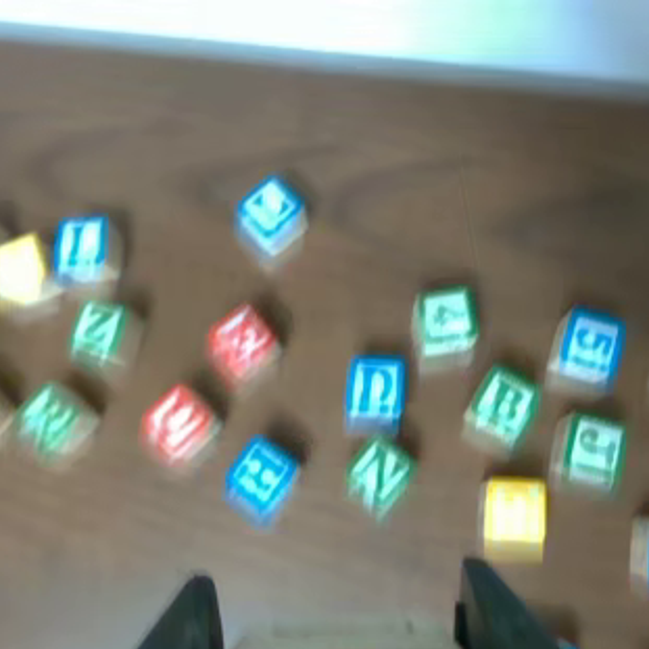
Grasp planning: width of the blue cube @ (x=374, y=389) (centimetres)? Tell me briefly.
Best guess: 3.2 cm.
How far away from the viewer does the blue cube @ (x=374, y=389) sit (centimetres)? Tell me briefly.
That's 37.0 cm.
